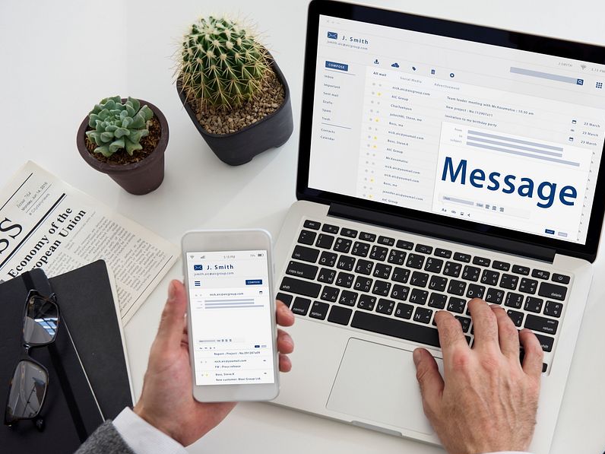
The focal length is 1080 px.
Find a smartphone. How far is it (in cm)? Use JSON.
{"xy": [230, 314], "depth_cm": 93.5}
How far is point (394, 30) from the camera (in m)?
0.961
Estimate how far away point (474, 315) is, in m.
0.975
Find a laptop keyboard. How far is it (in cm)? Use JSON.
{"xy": [413, 286], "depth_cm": 100.6}
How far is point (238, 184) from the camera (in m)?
1.111
